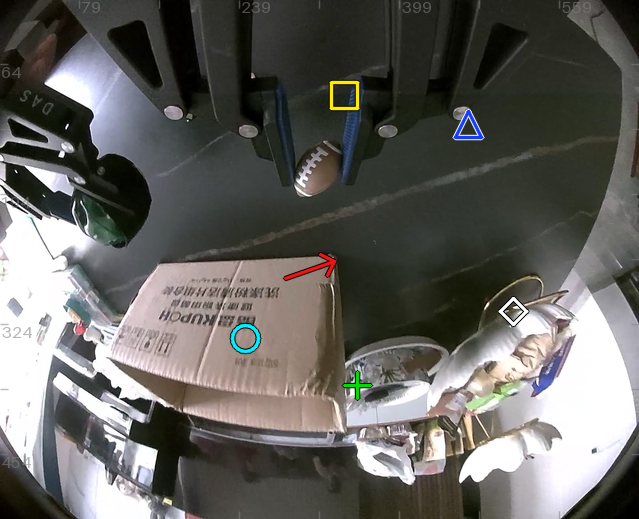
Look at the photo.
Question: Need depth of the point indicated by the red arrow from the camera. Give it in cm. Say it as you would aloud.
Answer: twenty-five centimetres

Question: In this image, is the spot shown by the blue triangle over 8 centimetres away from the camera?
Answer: yes

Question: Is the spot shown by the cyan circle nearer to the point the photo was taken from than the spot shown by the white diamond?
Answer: yes

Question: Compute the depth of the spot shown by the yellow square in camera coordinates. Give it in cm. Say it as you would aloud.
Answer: seventeen centimetres

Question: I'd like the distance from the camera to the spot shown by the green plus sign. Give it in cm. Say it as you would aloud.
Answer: thirty-four centimetres

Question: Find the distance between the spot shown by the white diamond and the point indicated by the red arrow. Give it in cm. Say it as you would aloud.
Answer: twenty-five centimetres

